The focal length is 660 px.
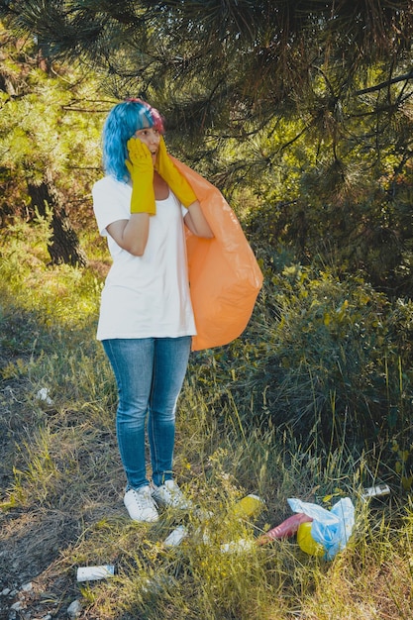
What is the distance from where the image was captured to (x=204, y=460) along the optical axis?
3123 millimetres

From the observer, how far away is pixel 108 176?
246cm

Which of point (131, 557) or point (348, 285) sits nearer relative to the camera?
point (131, 557)

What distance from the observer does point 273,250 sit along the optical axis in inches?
215

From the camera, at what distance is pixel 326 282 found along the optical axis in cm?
381

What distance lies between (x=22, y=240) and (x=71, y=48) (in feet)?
19.1

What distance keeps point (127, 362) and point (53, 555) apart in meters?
0.82

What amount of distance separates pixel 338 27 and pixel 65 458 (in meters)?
2.25

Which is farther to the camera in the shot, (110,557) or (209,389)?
(209,389)

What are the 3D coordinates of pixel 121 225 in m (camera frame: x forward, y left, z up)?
(2.40, 0.31, 0.31)

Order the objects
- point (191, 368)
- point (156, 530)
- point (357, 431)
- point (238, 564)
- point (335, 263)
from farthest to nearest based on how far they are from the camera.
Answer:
point (335, 263) → point (191, 368) → point (357, 431) → point (156, 530) → point (238, 564)

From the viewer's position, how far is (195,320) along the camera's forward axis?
2.64 m

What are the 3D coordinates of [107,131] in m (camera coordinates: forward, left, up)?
(2.48, 0.37, 0.67)

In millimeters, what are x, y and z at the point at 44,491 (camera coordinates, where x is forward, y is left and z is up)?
(2939, 721, -807)

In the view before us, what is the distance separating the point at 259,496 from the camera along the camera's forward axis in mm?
2705

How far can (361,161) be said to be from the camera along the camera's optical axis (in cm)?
496

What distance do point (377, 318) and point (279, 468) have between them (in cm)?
112

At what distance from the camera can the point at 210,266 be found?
8.75 feet

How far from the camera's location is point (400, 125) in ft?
13.6

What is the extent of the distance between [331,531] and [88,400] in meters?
1.91

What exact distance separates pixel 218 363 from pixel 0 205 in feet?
19.5

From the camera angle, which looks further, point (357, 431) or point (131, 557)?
point (357, 431)

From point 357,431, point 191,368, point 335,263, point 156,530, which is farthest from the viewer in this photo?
point 335,263
